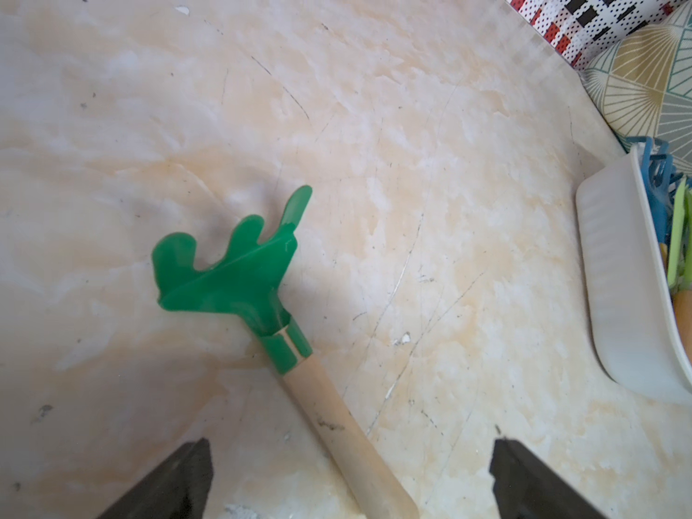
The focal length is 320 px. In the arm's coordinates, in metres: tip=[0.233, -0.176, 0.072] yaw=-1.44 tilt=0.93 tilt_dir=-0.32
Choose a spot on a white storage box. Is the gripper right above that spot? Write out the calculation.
White storage box: at (631, 308)
Where the gripper would land: (280, 437)
Error right in the picture ~ 0.292 m
Error up in the picture ~ 0.084 m
Picture right, in the arm's axes = (cos(yaw), sin(yaw)) = (cos(-1.44), sin(-1.44)) = (0.130, -0.991)
Picture up, in the arm's axes = (-sin(yaw), cos(yaw)) = (0.991, 0.130)
Move = error right * picture right + error up * picture up = 0.292 * (0.130, -0.991) + 0.084 * (0.991, 0.130) = (0.121, -0.278) m
Target = tip + move = (0.233, -0.176) + (0.121, -0.278) = (0.354, -0.454) m
Distance to move = sqrt(0.121**2 + (-0.278)**2) = 0.303 m
Lined up (within 0.02 m)? 0.303 >= 0.02, so no
